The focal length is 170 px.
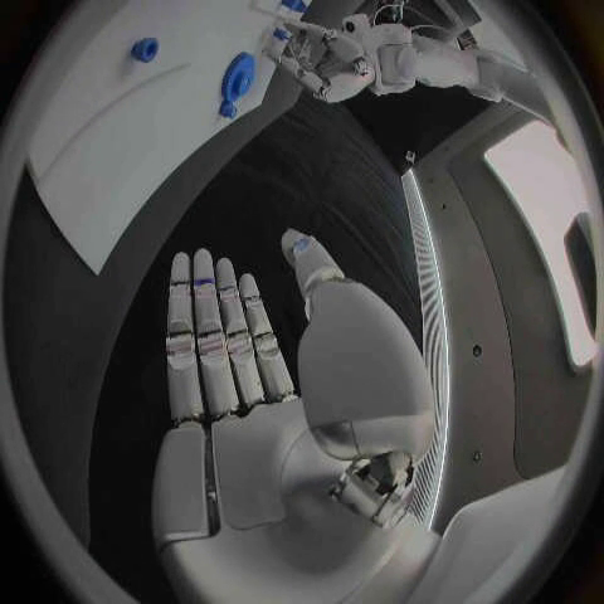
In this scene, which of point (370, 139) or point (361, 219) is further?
point (370, 139)

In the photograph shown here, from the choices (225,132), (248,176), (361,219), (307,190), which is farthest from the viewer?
(361,219)

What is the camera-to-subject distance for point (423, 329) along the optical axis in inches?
54.00

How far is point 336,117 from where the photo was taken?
1.546 metres

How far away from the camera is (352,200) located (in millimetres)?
1180

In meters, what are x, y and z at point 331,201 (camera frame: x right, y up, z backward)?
(0.224, 0.523, -1.025)

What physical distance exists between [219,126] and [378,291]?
111.2cm

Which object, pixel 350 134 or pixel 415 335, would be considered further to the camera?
pixel 350 134

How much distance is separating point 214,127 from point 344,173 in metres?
1.329

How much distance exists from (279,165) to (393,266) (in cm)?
108.7

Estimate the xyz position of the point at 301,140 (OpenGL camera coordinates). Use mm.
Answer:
(29, 961, -1042)

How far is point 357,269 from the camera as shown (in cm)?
100.1

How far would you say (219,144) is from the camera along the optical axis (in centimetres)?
23.6

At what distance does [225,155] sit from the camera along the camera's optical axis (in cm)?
29.5

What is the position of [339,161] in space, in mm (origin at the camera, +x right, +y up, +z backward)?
(357, 957, -1235)

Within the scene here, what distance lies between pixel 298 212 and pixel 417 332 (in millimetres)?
1302

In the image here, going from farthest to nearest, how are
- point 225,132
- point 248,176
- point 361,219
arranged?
point 361,219 → point 248,176 → point 225,132

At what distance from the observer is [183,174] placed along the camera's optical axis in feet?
0.604

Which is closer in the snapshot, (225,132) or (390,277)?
(225,132)

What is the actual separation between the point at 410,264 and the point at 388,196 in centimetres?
69.0

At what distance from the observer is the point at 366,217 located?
1.232 meters

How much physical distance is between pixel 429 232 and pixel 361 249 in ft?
4.423

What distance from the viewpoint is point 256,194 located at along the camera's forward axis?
729 mm
